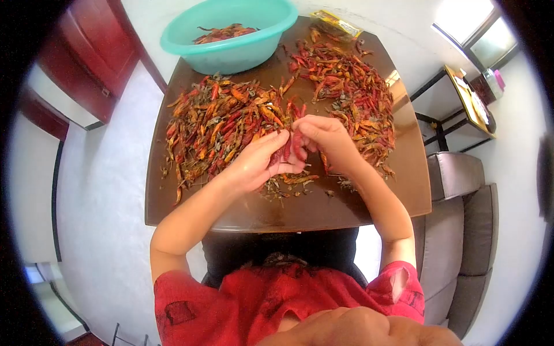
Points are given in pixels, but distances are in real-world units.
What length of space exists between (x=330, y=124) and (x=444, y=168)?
824 millimetres

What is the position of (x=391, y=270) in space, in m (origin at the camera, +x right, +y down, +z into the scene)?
(0.203, 0.173, 0.246)

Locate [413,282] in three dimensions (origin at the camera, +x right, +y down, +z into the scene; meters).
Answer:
(0.230, 0.185, 0.201)

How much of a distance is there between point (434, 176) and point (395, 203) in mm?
692

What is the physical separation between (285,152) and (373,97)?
1.055 ft

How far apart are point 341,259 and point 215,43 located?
2.173 ft

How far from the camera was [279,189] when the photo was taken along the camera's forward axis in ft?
1.154

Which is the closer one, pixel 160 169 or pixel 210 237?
pixel 160 169

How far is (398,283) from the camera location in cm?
21.2

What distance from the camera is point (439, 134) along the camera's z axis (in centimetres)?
125.3

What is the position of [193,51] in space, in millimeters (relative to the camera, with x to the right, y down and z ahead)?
(-190, -271, 277)

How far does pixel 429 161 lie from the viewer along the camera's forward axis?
69.3 centimetres

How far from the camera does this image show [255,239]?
482 millimetres

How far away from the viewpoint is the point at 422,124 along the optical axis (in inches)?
52.74

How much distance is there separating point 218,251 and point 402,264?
47.8cm

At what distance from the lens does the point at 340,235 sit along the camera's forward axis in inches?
19.23

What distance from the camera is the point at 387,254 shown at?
0.313m

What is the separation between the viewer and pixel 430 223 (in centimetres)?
68.8

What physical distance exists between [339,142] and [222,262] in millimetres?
462
